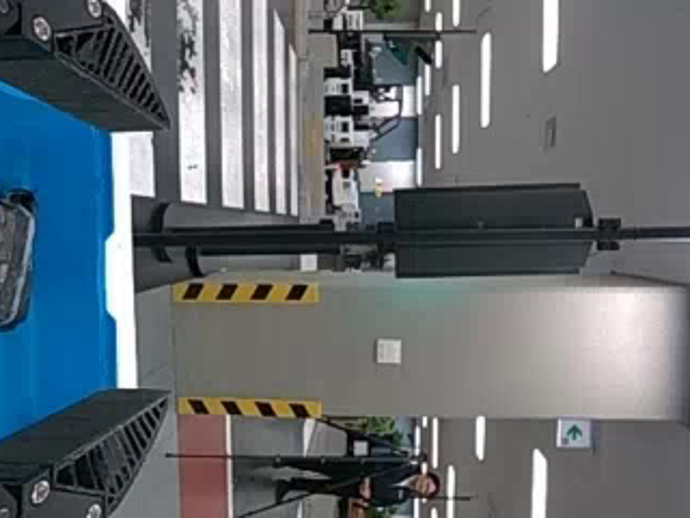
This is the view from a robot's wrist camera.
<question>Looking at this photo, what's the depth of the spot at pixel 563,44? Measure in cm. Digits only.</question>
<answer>416.3</answer>
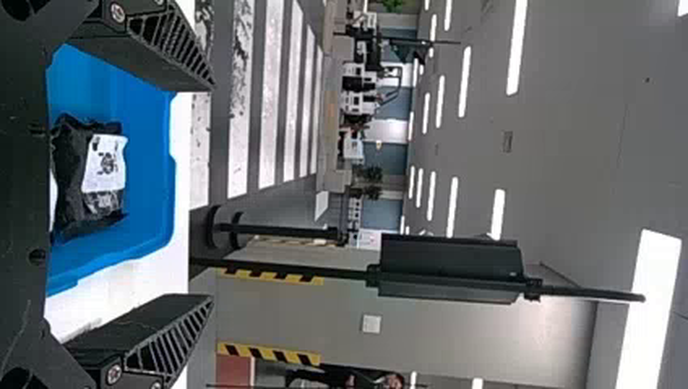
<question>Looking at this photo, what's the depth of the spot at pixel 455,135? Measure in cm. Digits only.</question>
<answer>715.5</answer>
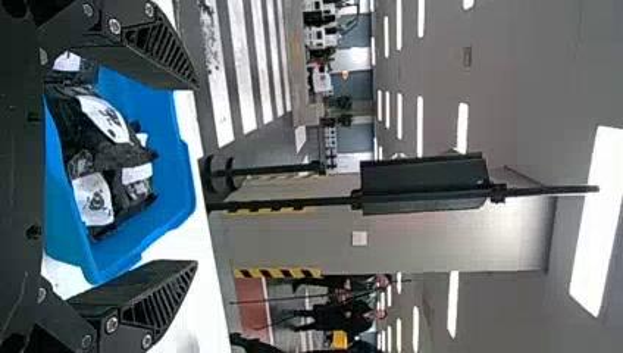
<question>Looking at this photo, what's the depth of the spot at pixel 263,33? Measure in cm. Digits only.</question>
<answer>456.5</answer>
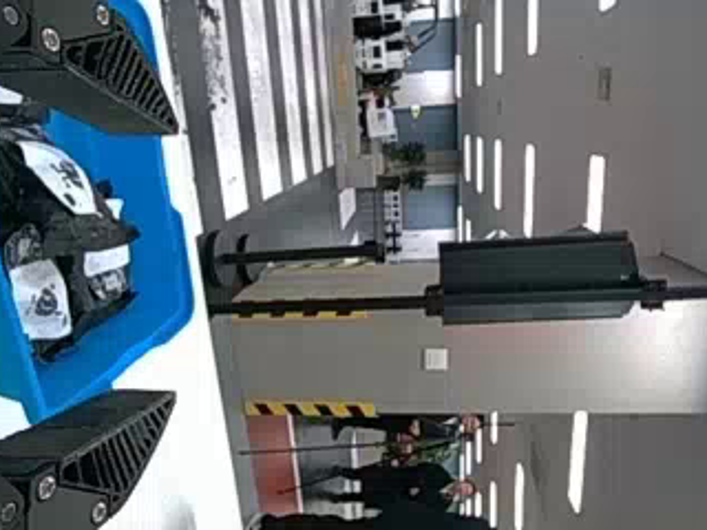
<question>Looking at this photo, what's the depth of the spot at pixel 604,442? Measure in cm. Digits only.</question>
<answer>423.9</answer>
